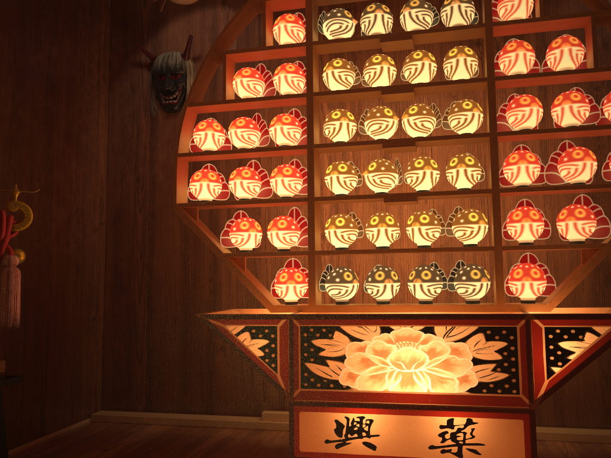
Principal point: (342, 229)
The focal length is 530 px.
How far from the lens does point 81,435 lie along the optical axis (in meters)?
2.60

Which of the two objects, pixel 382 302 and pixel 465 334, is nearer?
pixel 465 334

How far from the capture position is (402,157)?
2733 mm

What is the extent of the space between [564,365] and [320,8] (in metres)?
2.19

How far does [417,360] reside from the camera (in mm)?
1900

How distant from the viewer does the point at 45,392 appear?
2.55m

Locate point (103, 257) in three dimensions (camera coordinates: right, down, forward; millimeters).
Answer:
(-1364, 162, 3012)

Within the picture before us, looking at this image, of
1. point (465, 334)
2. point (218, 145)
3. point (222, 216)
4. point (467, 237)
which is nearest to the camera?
point (465, 334)

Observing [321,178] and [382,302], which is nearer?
[382,302]

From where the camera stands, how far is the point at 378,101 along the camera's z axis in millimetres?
2784

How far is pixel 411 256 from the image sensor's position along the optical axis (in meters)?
2.68

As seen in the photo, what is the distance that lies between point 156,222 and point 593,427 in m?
2.47

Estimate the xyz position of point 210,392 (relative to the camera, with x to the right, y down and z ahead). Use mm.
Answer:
(-707, 880, 2834)

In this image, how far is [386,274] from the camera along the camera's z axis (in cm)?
207

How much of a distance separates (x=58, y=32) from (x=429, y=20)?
1.91m

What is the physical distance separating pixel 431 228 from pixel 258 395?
1393 millimetres

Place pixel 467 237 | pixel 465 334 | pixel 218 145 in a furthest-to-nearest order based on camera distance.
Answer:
1. pixel 218 145
2. pixel 467 237
3. pixel 465 334

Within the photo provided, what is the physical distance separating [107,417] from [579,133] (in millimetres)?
2684

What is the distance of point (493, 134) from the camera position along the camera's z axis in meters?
2.03

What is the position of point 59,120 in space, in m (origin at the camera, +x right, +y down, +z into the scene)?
(-1.45, -0.56, 2.70)

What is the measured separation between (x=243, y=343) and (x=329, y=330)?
35 cm

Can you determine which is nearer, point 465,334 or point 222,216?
point 465,334

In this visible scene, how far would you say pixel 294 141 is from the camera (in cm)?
224
